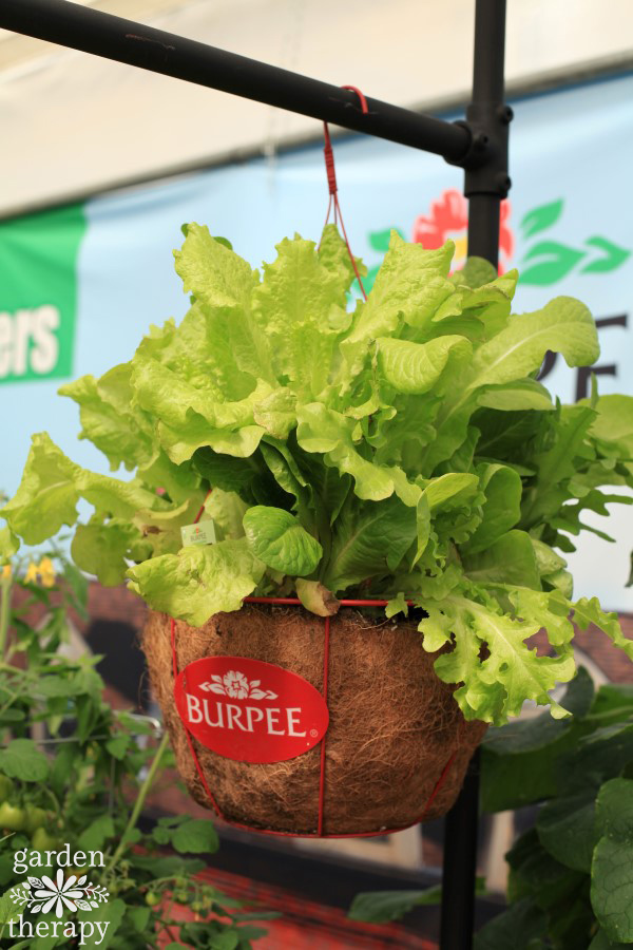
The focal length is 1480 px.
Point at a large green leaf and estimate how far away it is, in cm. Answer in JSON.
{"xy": [300, 314], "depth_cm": 125.2}
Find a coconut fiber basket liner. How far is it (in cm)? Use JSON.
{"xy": [363, 737], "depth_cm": 121.1}
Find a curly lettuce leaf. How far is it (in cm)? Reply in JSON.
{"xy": [198, 580], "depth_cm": 114.8}
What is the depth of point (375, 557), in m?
1.21
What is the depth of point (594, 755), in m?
1.60
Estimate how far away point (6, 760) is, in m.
1.49
